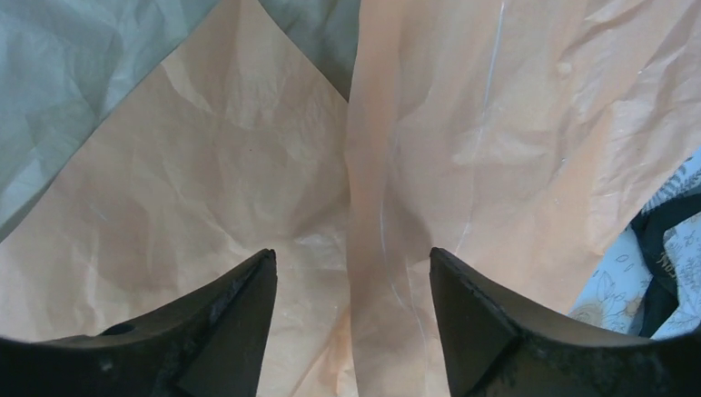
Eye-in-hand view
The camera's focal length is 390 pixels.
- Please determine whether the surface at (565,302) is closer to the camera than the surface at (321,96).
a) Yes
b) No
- b)
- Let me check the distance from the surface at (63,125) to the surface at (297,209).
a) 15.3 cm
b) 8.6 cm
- b)
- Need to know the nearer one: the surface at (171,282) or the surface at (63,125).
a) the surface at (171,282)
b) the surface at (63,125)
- b)
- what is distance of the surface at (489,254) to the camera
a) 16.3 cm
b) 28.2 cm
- a)
